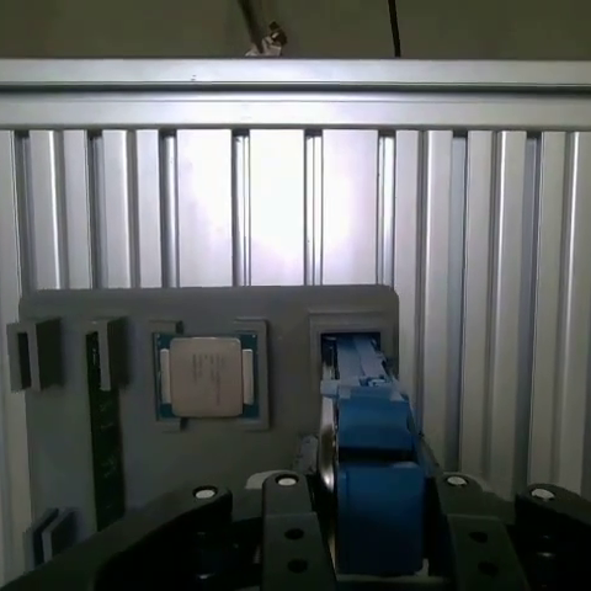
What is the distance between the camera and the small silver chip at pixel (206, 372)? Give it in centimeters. 25 centimeters
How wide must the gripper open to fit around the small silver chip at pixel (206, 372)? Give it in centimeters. 4 centimeters
